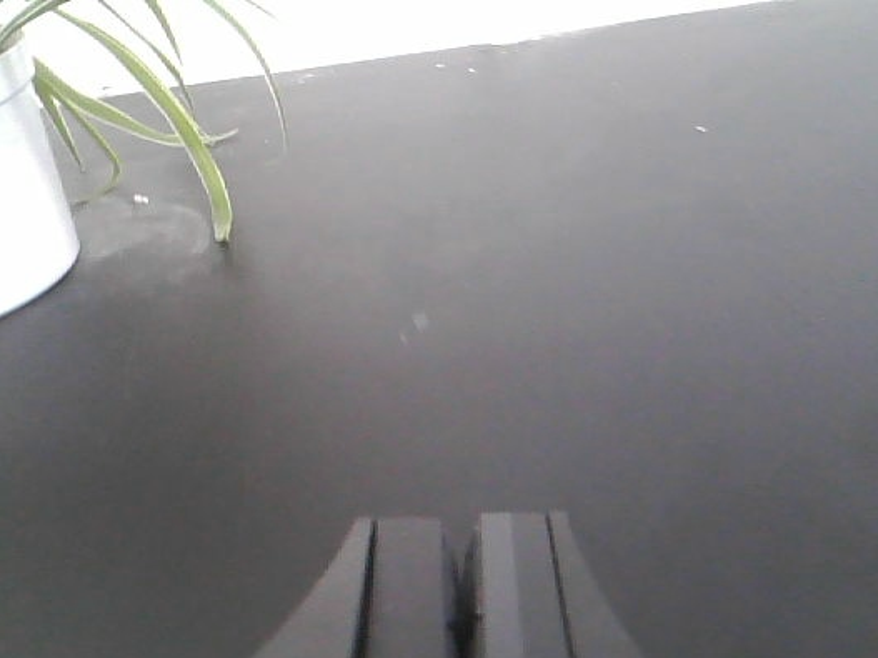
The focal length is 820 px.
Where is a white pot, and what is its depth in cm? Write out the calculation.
Pixel: (9, 225)
Edges: (11, 47), (11, 310)
Size in pixels = 310 − 47 = 263 px
True size ≈ 14.2 cm
Distance = focal length × true size / size in pixels = 820 × 14.2 / 263 = 44.3 cm
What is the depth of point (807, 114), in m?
0.55
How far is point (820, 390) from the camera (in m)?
0.33
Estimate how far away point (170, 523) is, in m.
0.32
